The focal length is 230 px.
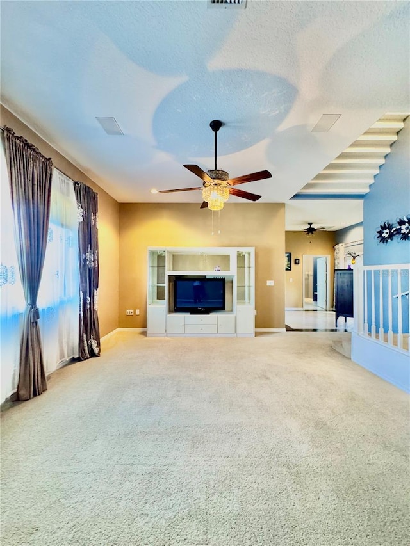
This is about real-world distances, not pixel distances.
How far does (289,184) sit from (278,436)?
153 inches

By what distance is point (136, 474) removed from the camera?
1.49 metres

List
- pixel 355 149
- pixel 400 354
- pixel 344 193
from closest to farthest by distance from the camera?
pixel 400 354 < pixel 355 149 < pixel 344 193

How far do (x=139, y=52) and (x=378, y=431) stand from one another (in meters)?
3.46

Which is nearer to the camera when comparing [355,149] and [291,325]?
[355,149]

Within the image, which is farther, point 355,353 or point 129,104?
point 355,353

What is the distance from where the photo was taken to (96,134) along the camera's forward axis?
271cm

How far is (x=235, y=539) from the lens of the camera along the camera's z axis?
3.67ft

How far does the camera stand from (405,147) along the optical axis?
3.90 m

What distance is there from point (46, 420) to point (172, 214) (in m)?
4.30

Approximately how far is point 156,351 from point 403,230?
4.63 metres

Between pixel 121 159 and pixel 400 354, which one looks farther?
pixel 121 159

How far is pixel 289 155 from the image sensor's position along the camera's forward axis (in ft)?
10.3

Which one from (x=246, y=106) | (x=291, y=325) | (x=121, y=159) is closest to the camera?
(x=246, y=106)

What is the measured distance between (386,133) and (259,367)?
14.5 ft

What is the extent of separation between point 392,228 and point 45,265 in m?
5.50

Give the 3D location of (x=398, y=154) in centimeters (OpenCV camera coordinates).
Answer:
(336, -205, 405)

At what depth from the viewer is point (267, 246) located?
5.41 meters

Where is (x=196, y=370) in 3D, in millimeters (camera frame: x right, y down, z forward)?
(-117, 1313, 3148)

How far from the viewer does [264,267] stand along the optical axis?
5414mm

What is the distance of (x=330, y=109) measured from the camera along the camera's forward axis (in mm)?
2248

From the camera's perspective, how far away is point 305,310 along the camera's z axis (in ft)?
28.9

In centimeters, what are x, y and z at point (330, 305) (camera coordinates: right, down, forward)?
(485, 126, 899)
